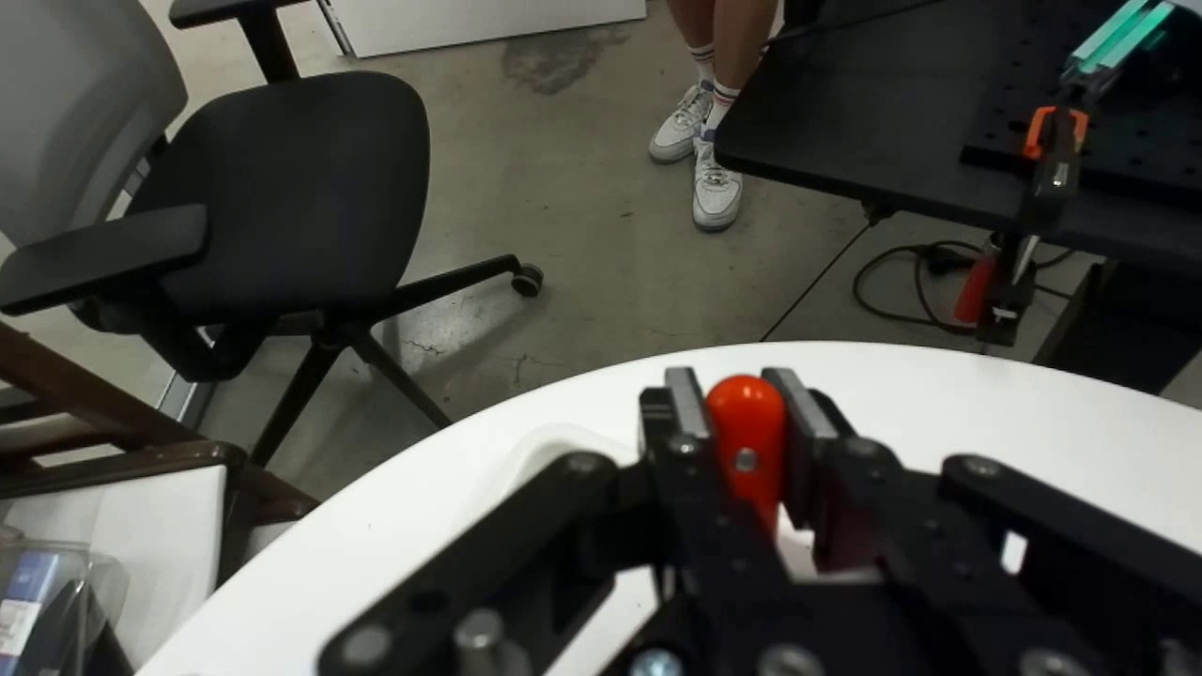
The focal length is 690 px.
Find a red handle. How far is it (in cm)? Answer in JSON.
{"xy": [747, 436], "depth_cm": 14.9}
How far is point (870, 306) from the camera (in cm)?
133.3
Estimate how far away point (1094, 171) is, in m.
0.400
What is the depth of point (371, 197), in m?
0.994
